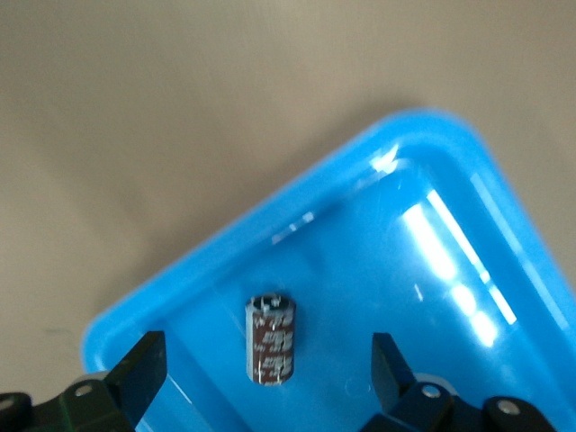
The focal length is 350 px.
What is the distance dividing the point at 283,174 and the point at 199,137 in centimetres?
5.5

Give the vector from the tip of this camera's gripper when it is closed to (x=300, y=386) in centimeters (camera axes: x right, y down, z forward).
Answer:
(1.7, 5.0, 7.0)

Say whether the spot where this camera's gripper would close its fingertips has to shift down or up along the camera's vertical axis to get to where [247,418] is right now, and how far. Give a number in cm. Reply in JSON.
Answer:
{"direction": "down", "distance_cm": 7.9}

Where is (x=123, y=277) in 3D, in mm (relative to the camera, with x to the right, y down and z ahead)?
(-112, 39, 233)

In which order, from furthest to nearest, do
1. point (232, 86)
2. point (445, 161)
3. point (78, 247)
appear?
point (78, 247) → point (232, 86) → point (445, 161)

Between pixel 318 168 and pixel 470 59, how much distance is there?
0.103 m

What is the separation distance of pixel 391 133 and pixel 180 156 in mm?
124

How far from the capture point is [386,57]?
0.188 meters

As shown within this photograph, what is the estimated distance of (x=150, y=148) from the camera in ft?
0.697

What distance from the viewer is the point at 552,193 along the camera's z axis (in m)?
0.194

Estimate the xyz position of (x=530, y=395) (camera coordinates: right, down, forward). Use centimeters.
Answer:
(15.1, 11.1, 21.9)

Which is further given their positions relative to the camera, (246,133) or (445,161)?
(246,133)

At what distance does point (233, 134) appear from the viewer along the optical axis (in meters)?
0.205

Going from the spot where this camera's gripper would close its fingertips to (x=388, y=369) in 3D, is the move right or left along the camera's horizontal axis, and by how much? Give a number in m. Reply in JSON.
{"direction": "right", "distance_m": 0.045}

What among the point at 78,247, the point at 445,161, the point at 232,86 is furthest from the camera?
the point at 78,247

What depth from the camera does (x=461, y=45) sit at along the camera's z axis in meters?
0.183

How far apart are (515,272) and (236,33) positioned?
20.0 centimetres

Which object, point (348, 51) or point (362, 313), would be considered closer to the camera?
point (348, 51)

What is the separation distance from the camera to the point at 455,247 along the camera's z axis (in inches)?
7.99

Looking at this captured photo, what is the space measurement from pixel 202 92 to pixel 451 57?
139mm

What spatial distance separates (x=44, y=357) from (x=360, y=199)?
25.4cm

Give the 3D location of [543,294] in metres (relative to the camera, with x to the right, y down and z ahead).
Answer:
(0.128, 0.038, 0.175)

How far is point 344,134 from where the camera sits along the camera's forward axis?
19.8cm

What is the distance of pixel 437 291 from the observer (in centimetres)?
20.9

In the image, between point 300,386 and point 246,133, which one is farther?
point 300,386

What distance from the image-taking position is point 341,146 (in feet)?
0.647

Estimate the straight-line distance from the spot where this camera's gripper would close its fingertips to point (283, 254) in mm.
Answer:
65
